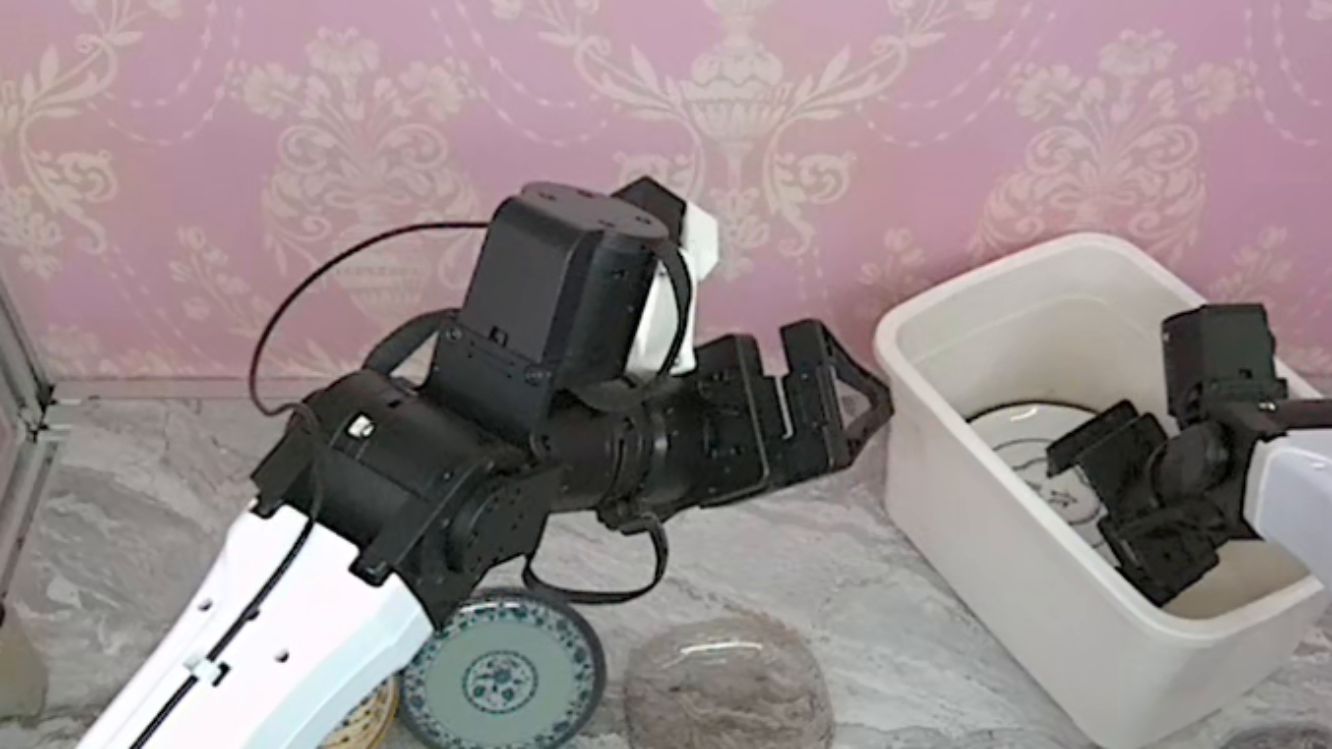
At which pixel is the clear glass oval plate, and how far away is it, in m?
(740, 708), 1.045 m
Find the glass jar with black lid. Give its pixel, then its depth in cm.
(0, 679), 98.3 cm
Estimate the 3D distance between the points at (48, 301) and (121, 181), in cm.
15.1
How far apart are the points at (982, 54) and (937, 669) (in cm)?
44.0
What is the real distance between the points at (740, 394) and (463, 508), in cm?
16.3
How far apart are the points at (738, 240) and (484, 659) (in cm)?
38.6
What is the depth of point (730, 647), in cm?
107.5
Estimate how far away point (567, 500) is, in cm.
57.4
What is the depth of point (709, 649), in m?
1.070
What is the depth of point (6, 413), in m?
1.261
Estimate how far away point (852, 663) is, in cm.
106.6
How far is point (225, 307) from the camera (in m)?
1.212
